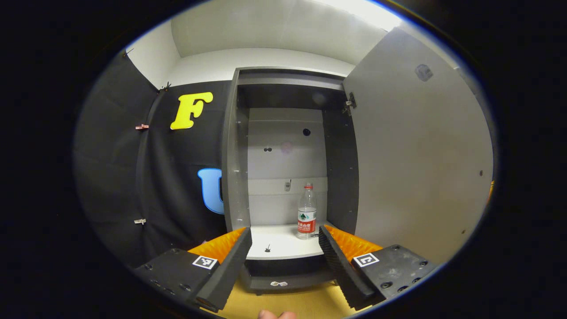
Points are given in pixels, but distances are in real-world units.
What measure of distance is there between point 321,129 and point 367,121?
13.92 inches

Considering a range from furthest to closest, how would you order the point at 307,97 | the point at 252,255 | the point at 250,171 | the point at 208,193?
the point at 208,193 → the point at 250,171 → the point at 307,97 → the point at 252,255

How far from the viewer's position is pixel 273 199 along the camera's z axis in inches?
23.41

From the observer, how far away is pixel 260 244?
39.3 cm

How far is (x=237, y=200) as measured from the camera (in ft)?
1.225

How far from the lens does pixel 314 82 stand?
15.83 inches

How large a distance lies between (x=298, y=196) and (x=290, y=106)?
0.475 metres

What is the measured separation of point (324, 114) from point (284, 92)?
270 millimetres

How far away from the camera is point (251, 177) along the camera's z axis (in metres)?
0.597

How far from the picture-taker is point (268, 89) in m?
0.431

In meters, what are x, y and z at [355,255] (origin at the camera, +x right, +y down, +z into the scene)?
(0.056, 0.083, 0.075)

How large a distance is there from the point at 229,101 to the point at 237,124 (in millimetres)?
90

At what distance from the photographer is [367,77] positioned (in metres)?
0.268

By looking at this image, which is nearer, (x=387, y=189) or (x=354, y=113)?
(x=387, y=189)

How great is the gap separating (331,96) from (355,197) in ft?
1.391

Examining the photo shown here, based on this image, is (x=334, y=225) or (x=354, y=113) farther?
(x=334, y=225)

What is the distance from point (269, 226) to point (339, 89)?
68.5cm

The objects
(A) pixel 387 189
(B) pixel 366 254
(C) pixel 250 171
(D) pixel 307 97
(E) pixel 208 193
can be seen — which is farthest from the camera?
(E) pixel 208 193

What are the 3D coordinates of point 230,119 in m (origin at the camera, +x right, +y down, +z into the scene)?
(-0.130, -0.116, 0.321)

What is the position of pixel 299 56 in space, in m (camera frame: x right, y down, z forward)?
(0.164, -1.146, 1.009)

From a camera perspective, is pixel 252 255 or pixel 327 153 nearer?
pixel 252 255

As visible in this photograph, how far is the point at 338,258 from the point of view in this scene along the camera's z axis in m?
0.076

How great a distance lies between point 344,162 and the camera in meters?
0.468
